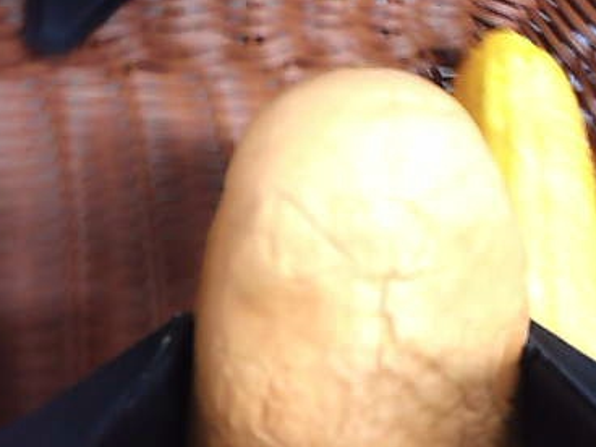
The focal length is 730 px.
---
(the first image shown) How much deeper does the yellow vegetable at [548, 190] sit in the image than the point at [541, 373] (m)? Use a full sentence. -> Relative to the point at [541, 373], the yellow vegetable at [548, 190] is further back by 0.084 m.
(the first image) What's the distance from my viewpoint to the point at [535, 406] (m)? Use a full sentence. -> From where the picture was taken, the point at [535, 406] is about 0.113 m away.
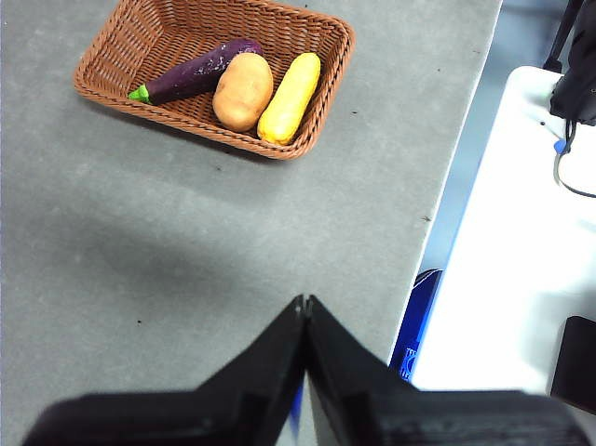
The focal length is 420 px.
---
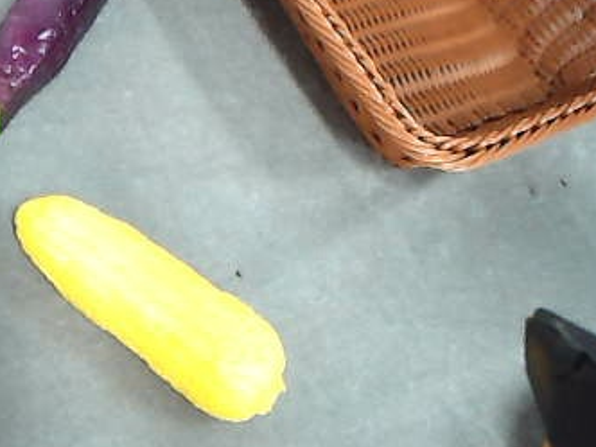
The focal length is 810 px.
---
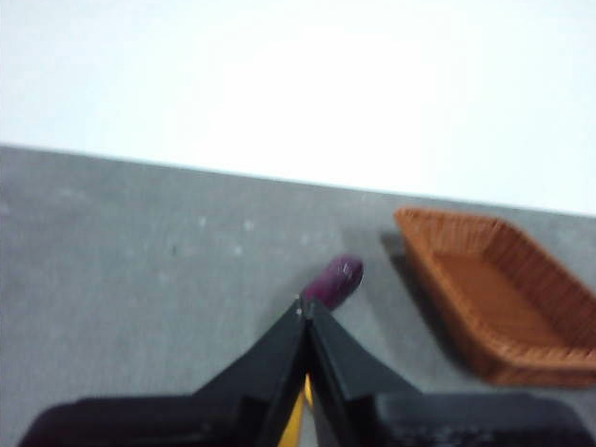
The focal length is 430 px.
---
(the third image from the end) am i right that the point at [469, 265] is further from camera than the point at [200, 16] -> Nope
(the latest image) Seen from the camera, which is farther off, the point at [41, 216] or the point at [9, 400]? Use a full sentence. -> Comparing the point at [41, 216] with the point at [9, 400], the object at greater depth is the point at [41, 216].
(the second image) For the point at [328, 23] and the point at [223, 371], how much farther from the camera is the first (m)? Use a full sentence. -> The distance from the camera to the point at [328, 23] minus the distance to the point at [223, 371] comes out to 0.403 m.
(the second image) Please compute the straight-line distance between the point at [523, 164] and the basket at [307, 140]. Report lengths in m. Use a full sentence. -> The direct distance between the point at [523, 164] and the basket at [307, 140] works out to 0.254 m.
